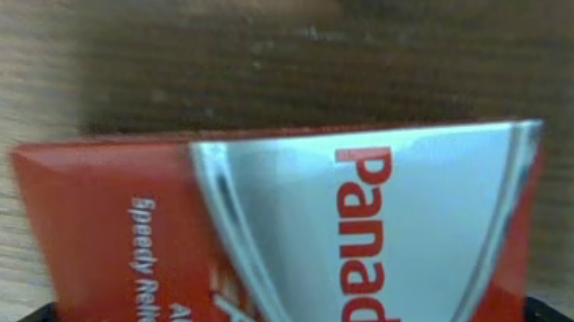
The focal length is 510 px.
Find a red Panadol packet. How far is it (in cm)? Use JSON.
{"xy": [288, 264], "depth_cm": 7.7}
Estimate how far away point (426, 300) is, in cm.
7.8
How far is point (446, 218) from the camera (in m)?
0.078
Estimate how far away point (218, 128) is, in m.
0.114
